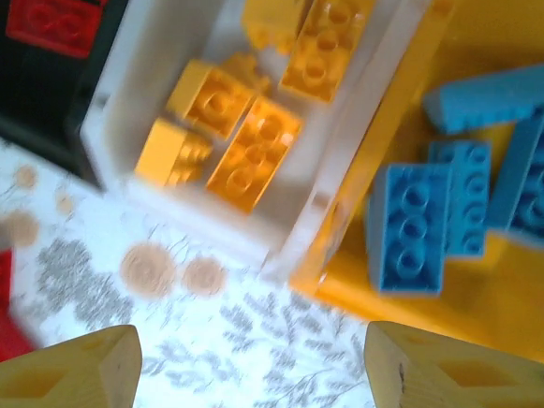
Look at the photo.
### To retreat from the orange-yellow bin at (481, 27), should a gripper at the image's centre head right or left in the picture?
left

### Is there more horizontal room between the orange-yellow bin at (481, 27) and the left edge of the photo than between it and the right edge?
yes

### Should a hand pushing the small red lego at (52, 21) toward the gripper rest on its left side, camera's view?
yes

